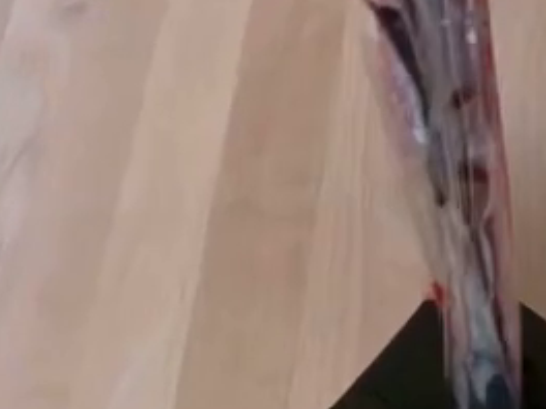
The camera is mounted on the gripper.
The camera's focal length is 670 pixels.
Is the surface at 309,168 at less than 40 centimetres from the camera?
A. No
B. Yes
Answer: B
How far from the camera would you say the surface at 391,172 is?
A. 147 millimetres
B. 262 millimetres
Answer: B
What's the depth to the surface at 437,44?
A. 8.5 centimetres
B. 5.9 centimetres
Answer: A
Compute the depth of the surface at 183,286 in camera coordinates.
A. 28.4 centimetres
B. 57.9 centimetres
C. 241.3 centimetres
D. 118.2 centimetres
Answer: A
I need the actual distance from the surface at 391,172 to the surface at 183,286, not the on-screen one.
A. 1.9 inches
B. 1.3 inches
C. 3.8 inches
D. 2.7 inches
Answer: C
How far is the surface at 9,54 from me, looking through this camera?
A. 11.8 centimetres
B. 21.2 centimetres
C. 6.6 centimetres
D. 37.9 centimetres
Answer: D
